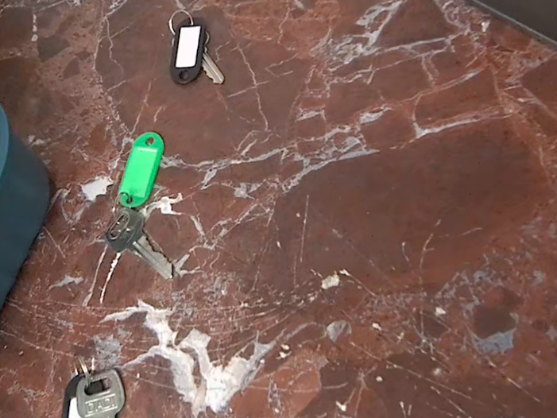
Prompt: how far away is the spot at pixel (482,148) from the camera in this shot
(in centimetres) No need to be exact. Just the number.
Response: 29

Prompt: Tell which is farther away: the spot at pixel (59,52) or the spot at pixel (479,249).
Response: spot at pixel (59,52)

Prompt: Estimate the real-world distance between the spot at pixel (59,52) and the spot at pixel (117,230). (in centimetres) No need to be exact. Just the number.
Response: 15

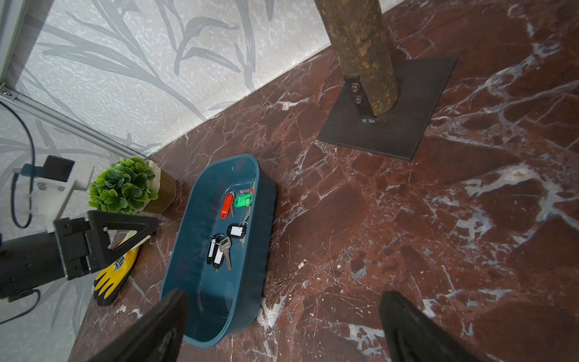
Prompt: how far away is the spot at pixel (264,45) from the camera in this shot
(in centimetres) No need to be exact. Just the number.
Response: 46

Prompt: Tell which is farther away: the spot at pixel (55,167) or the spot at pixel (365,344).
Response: spot at pixel (55,167)

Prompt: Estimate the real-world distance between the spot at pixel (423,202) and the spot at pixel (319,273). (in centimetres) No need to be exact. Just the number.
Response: 14

